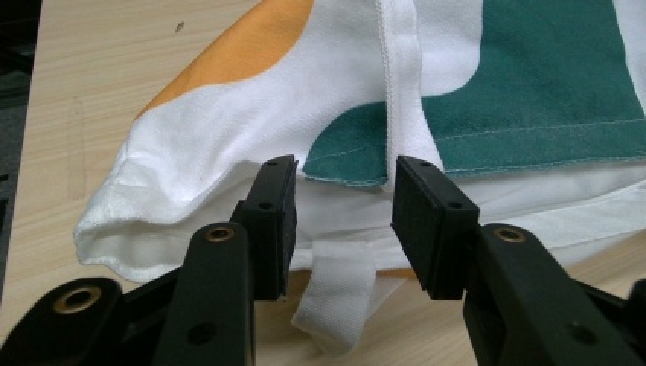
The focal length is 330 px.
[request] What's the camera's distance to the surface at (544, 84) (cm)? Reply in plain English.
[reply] Relative to the camera, the surface at (544, 84) sits at a depth of 18 cm.
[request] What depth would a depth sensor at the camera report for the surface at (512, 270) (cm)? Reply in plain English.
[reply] The distance from the camera to the surface at (512, 270) is 6 cm.
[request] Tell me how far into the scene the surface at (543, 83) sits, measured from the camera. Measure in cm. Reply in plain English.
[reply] The distance between the camera and the surface at (543, 83) comes out to 18 cm.
